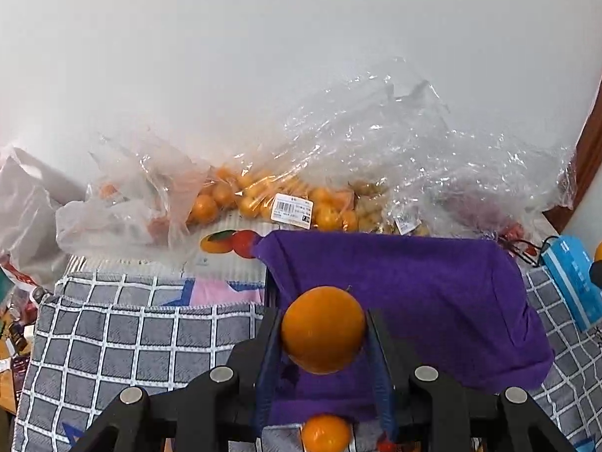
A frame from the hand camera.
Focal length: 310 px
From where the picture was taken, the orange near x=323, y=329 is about 4.0 inches away.
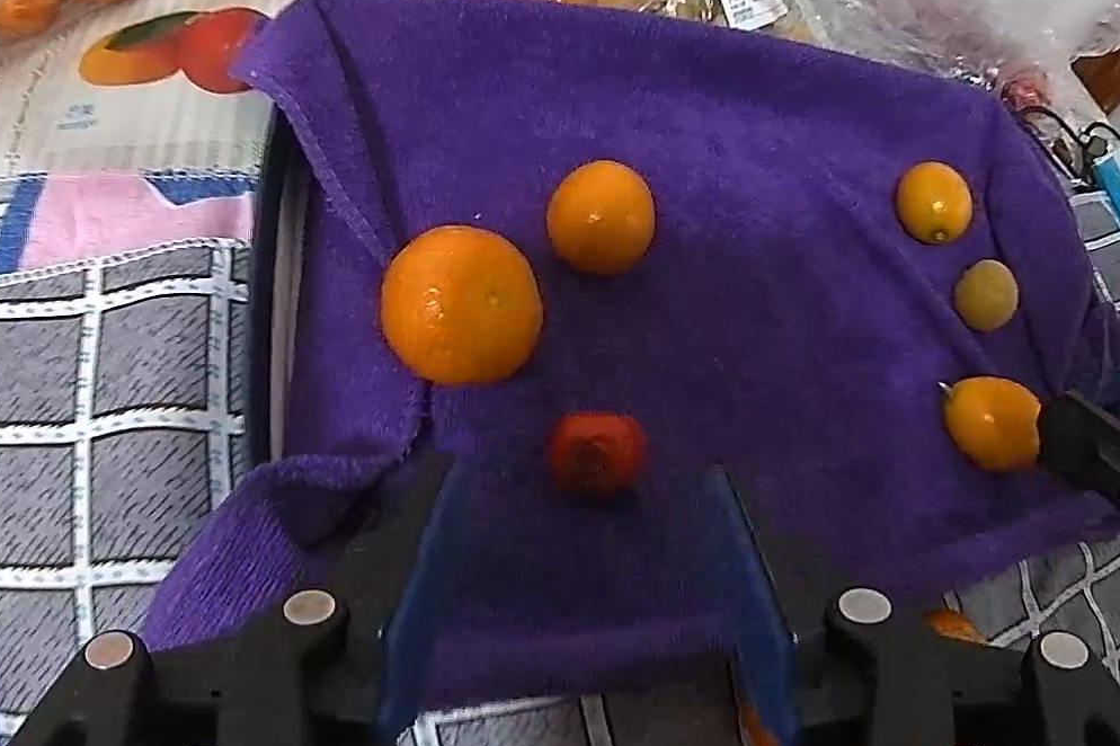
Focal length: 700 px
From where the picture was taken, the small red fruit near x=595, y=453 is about 6.5 inches away.
